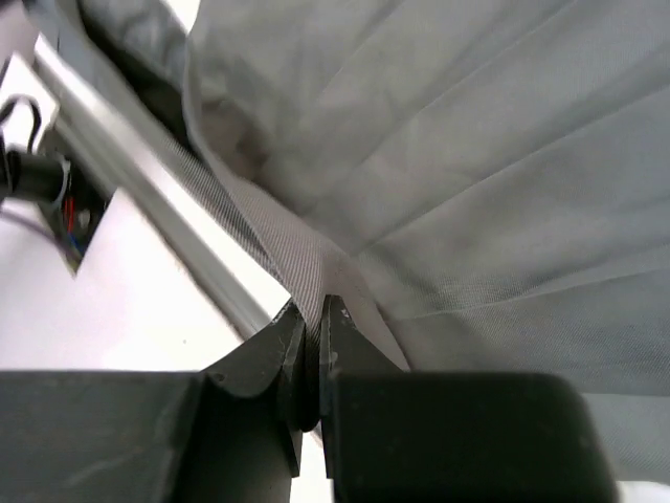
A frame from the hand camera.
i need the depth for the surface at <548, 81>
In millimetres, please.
180 mm
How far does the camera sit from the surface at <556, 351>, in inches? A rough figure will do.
7 in
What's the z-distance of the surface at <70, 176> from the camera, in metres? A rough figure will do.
0.50 m
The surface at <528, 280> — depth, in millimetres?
187 mm
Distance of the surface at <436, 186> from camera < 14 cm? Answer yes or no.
no
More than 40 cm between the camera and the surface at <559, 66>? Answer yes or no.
no
